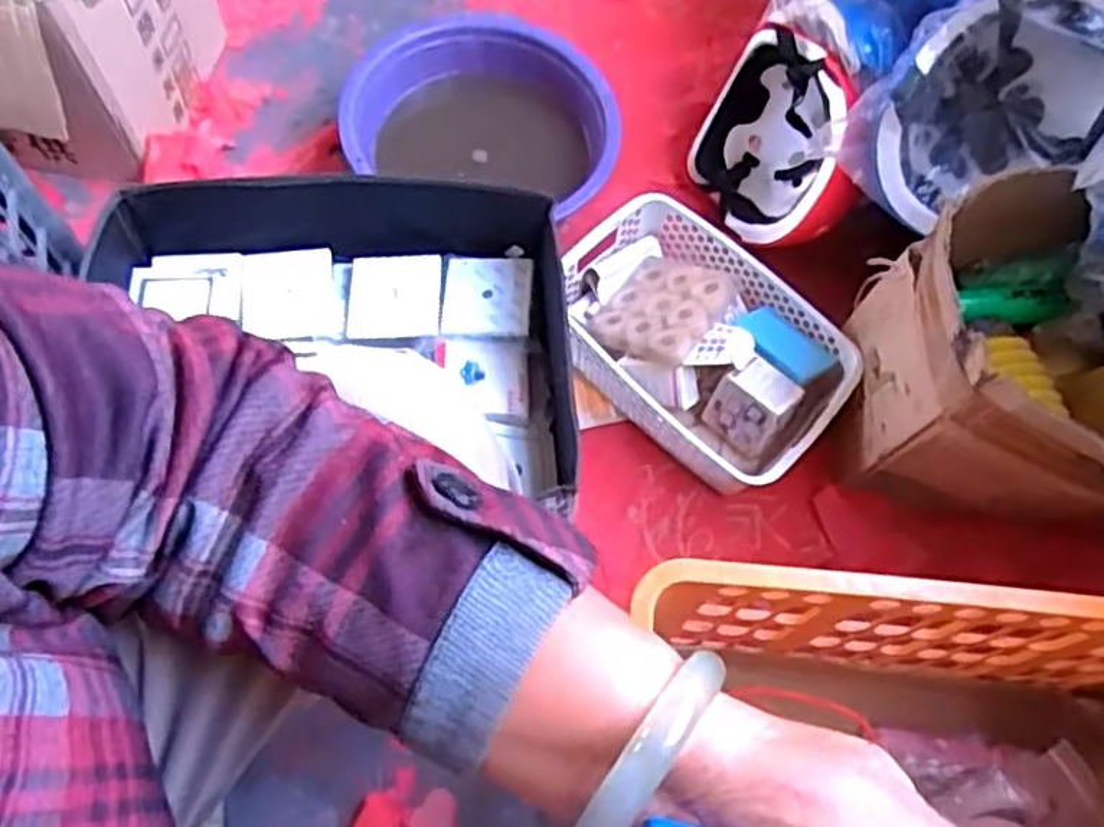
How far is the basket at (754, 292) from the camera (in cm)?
87.4
